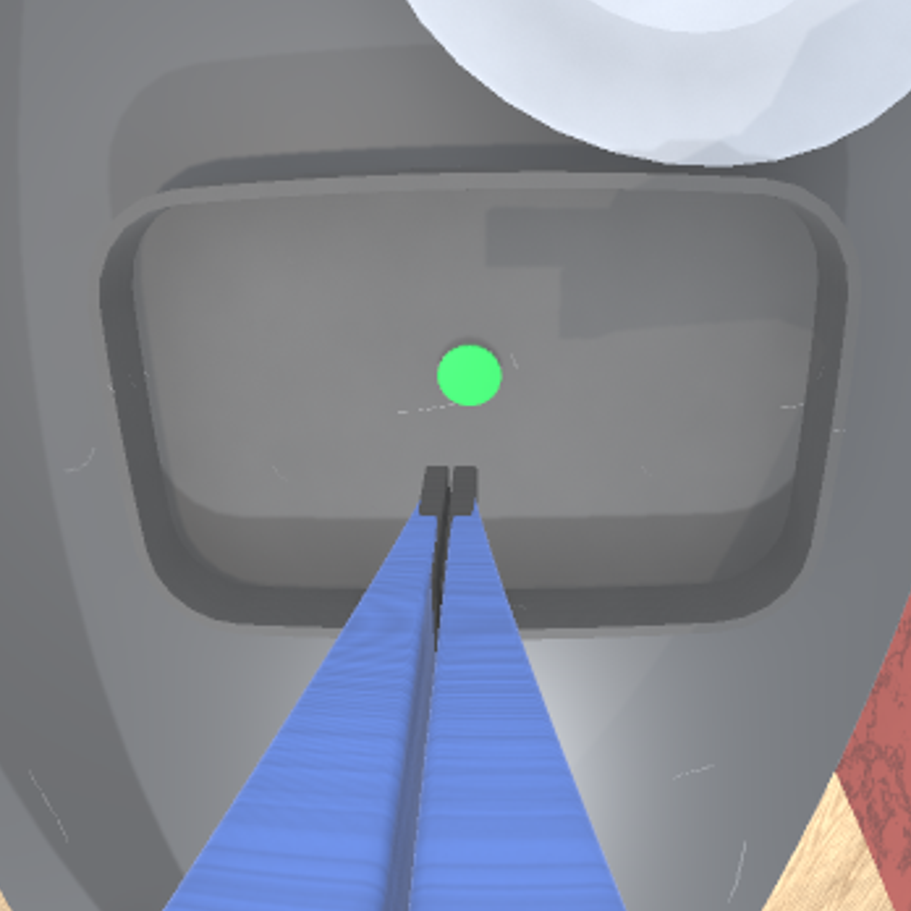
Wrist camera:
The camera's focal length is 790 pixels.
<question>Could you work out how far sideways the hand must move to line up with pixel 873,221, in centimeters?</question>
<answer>13.8 centimeters right</answer>
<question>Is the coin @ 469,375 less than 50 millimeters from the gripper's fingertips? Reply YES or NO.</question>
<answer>NO</answer>
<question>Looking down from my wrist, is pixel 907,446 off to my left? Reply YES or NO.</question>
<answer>NO</answer>
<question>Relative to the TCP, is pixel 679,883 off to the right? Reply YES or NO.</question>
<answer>YES</answer>
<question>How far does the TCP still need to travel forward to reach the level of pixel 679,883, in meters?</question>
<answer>0.094 meters</answer>
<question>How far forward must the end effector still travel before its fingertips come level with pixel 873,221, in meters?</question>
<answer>0.109 meters</answer>
